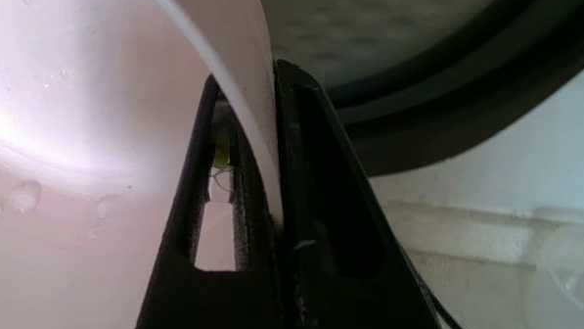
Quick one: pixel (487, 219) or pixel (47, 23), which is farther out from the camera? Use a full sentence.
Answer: As for pixel (47, 23) and pixel (487, 219), the farther away is pixel (487, 219).
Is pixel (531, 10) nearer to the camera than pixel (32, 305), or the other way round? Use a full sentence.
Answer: Between pixel (32, 305) and pixel (531, 10), the lens is nearest to pixel (32, 305).
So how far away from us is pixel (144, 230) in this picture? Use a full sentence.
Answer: Along the camera's viewing axis, pixel (144, 230) is 0.174 meters out.
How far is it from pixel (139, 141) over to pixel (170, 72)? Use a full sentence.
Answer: Pixel (170, 72) lies at a distance from pixel (139, 141) of about 0.024 meters.
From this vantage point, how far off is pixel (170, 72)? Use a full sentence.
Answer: The range from the camera to pixel (170, 72) is 0.160 meters.
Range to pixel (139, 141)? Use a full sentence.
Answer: The camera sees pixel (139, 141) at a depth of 0.173 meters.
